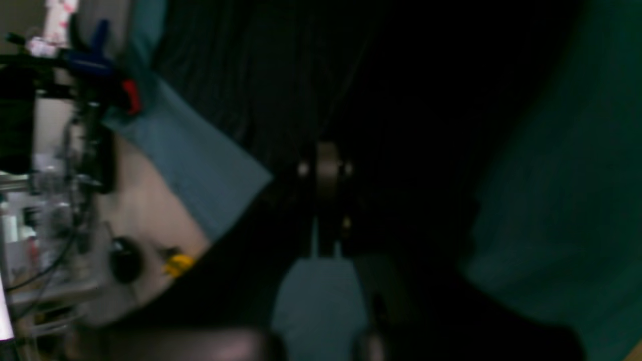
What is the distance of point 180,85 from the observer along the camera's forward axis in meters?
0.356

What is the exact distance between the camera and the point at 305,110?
0.753ft

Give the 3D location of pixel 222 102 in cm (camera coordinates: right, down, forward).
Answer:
(-11.5, -9.0, 30.1)

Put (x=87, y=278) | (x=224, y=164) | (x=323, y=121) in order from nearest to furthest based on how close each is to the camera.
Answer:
1. (x=323, y=121)
2. (x=224, y=164)
3. (x=87, y=278)

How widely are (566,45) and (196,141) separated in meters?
0.352

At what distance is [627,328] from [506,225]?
0.067 metres

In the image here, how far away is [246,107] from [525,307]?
0.892ft

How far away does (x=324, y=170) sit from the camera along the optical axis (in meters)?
0.095

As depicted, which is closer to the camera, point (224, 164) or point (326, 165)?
point (326, 165)

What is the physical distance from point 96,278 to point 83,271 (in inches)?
4.71

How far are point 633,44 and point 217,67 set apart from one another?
1.066ft

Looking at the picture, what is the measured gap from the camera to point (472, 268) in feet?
0.538

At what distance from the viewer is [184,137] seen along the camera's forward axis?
0.361 meters

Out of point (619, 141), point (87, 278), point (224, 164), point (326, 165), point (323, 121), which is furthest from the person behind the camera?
point (87, 278)

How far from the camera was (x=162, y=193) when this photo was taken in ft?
1.346

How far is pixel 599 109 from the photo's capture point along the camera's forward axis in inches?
4.93

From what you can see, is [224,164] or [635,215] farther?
[224,164]

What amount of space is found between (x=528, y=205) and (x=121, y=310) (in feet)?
2.273

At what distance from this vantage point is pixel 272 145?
0.258 m

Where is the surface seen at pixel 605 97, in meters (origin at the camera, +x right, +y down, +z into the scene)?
(0.129, -0.040, 0.124)

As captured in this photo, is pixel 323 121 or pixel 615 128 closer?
pixel 615 128

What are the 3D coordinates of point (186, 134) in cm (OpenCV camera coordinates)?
(-18.3, -6.5, 35.6)

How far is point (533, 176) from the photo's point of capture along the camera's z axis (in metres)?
0.143
